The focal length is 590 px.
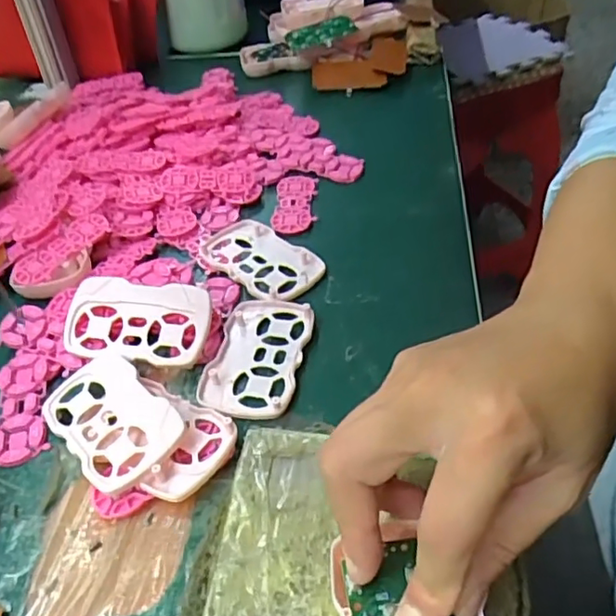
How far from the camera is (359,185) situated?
490mm

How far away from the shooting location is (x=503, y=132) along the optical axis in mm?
1231

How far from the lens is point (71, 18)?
0.596 meters

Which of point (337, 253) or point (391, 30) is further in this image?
point (391, 30)

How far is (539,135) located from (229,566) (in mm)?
1306

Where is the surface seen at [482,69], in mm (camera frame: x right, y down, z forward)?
(381, -522, 1320)

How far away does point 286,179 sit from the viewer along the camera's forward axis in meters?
0.489

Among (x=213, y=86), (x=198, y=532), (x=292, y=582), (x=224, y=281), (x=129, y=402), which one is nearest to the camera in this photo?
(x=292, y=582)

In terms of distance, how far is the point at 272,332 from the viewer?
1.194 feet

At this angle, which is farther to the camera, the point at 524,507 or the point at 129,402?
the point at 129,402

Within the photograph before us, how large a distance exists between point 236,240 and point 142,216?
7.9 centimetres

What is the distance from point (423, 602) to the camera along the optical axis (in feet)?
0.645

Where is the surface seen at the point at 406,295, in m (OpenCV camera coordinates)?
(0.064, -0.008, 0.387)

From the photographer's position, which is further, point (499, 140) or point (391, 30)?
point (499, 140)

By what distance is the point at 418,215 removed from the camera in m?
0.460

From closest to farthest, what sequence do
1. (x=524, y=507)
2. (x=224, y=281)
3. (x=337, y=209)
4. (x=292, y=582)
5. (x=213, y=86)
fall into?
(x=524, y=507) → (x=292, y=582) → (x=224, y=281) → (x=337, y=209) → (x=213, y=86)

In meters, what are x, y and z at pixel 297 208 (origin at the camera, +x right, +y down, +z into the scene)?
(-0.008, -0.078, 0.463)

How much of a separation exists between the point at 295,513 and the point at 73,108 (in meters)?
0.496

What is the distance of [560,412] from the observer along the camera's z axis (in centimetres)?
18.8

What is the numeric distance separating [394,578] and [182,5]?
2.162 ft

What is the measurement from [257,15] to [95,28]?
195 millimetres

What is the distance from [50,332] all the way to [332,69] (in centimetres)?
40.9

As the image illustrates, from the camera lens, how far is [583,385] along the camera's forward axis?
19.3 centimetres
